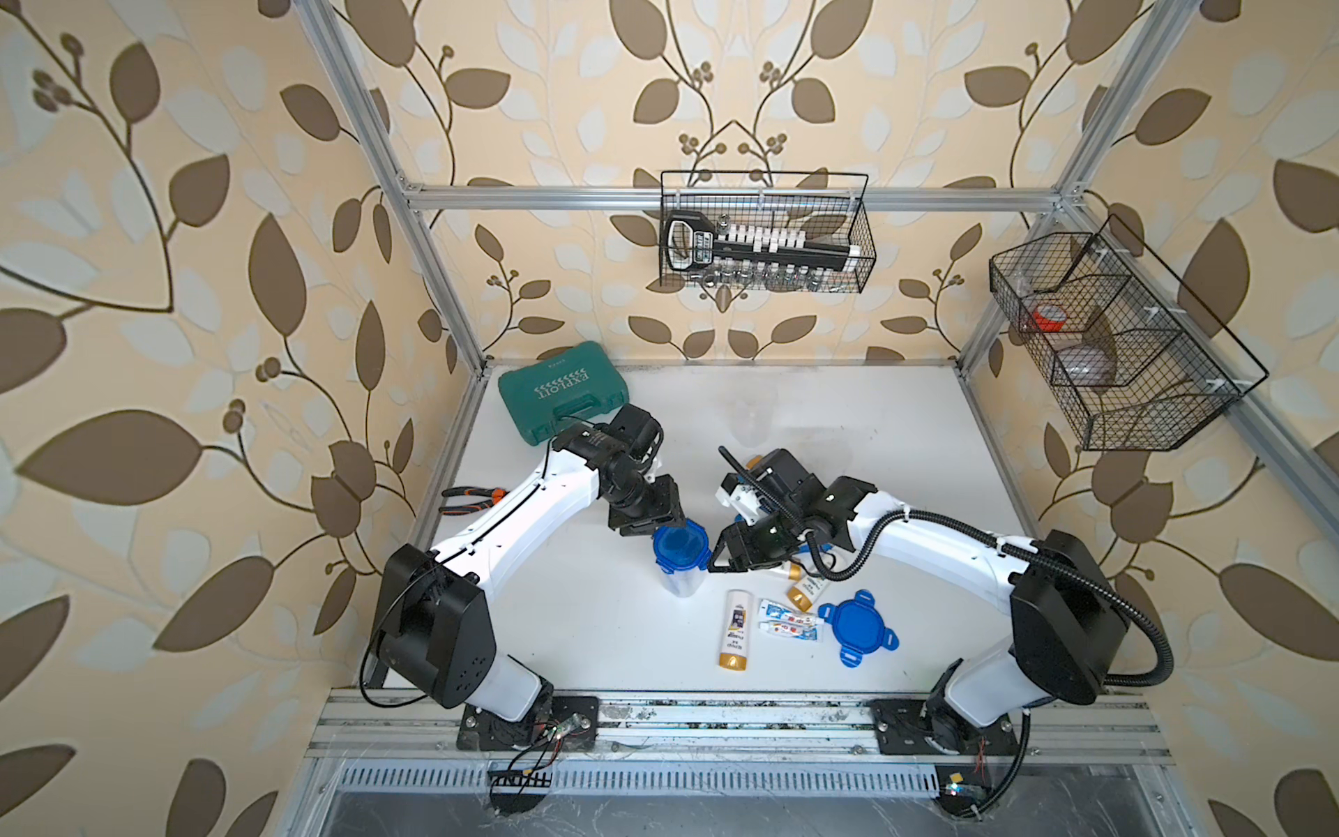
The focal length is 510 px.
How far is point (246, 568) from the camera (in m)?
0.63
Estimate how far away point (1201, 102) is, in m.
0.70
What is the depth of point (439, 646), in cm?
43.2
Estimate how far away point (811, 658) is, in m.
0.82
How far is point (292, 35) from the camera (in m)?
0.74
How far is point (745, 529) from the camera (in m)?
0.74
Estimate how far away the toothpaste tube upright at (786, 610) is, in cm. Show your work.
Endpoints: (757, 607), (814, 613)
Real span ≈ 9.7 cm
Span in the image = √((814 − 757)² + (613 − 607)²) = 57 px
Distance from the camera = focal length × real span ÷ span in the image = 510 × 9.7 ÷ 57 = 86.8 cm
